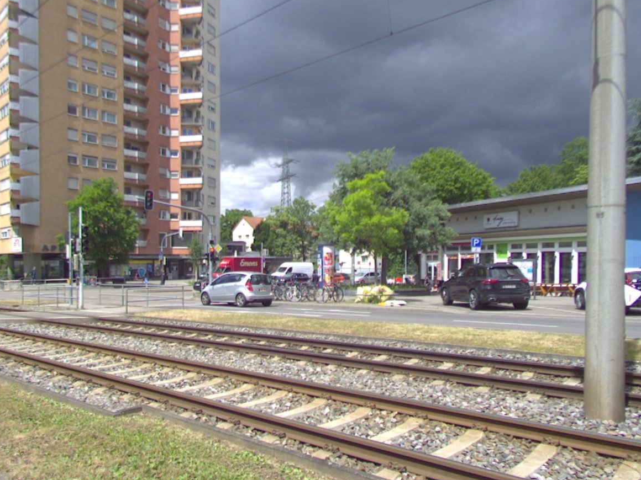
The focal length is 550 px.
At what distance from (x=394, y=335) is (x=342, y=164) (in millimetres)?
26065

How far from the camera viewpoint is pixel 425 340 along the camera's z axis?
11.4m

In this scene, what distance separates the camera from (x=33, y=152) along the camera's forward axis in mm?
57523

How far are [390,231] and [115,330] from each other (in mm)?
13959

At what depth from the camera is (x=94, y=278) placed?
62628 millimetres

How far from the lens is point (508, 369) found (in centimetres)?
904

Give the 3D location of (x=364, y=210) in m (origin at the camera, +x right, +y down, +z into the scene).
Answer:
(2.06, -1.36, 26.75)

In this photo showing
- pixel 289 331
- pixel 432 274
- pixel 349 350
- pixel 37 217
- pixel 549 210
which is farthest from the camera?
pixel 37 217

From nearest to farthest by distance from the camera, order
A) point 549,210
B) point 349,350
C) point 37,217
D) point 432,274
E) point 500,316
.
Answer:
1. point 349,350
2. point 500,316
3. point 549,210
4. point 432,274
5. point 37,217

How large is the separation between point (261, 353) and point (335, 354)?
1512 millimetres

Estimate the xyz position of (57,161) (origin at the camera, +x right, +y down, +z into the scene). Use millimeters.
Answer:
(-29720, -8676, 60119)

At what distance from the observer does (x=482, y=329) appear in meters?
14.2

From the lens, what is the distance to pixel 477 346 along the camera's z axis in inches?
415

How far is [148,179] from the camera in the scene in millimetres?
69654

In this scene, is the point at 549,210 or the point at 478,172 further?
the point at 478,172

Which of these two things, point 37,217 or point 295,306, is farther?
point 37,217

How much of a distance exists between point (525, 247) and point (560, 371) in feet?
95.9

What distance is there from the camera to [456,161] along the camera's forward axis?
194 ft

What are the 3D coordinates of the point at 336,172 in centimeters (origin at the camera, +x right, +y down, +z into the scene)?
(95, -427, 3666)

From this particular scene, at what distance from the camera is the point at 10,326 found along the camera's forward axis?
1639 centimetres

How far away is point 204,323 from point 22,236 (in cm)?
5023

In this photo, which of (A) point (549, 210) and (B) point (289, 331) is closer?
(B) point (289, 331)

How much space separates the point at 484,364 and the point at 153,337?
776cm
